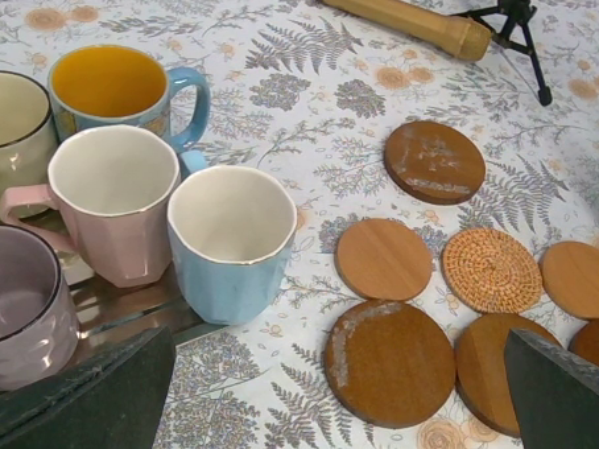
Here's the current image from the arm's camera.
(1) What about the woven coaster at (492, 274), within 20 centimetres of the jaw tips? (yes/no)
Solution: no
